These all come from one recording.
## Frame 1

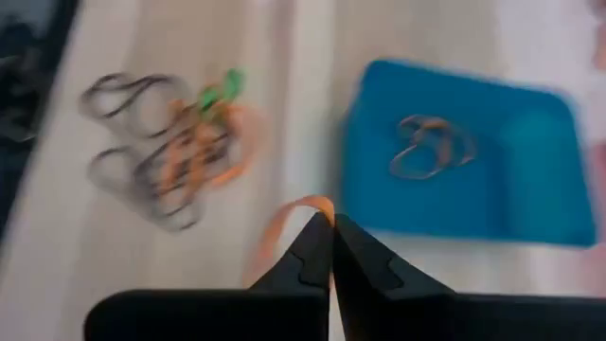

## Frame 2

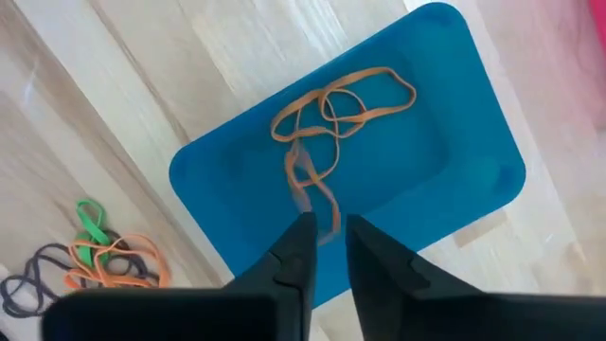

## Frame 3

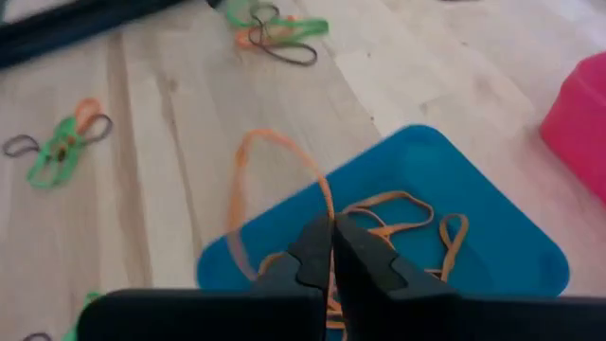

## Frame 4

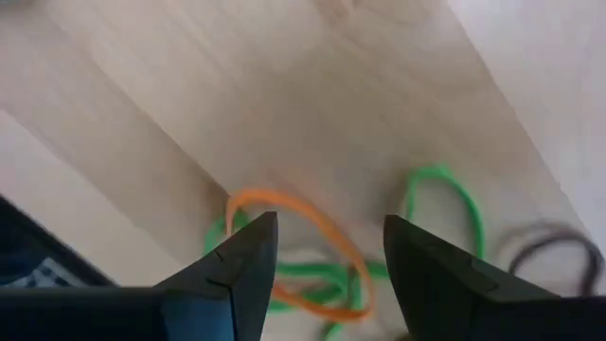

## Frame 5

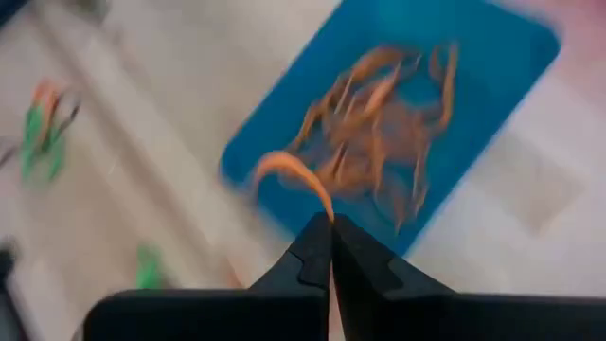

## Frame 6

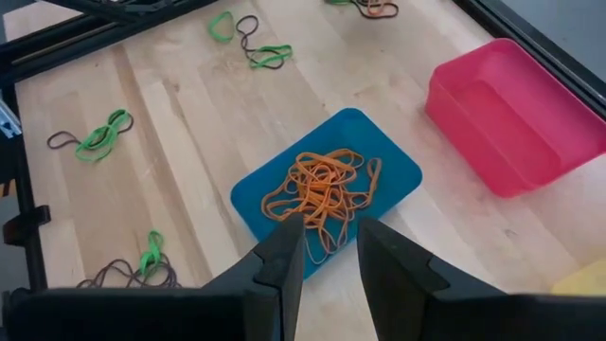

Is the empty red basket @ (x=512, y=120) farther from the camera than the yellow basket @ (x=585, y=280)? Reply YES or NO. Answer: YES.
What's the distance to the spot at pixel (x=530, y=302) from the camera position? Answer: 0.036 metres.
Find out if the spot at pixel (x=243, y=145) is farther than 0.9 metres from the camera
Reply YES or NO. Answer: NO.
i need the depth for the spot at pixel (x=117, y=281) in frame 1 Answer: 0.212 metres.
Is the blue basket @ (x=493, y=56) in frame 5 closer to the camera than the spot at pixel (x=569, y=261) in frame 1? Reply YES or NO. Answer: YES.
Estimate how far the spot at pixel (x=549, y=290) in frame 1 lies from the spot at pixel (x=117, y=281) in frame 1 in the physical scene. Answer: 0.356 metres.
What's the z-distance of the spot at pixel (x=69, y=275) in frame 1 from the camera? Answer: 0.207 metres.
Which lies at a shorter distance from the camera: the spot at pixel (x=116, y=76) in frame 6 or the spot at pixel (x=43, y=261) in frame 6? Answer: The spot at pixel (x=43, y=261) in frame 6.
